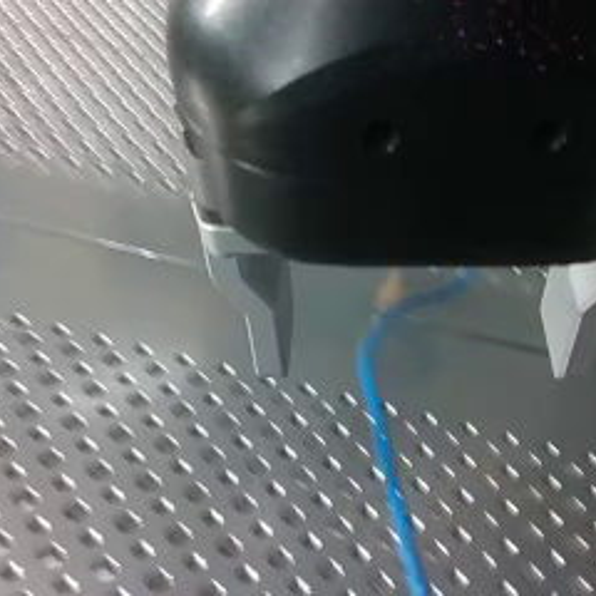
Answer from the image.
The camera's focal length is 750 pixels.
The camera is 10.3 in above the table.
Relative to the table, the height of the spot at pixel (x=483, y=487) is 0.0 in.
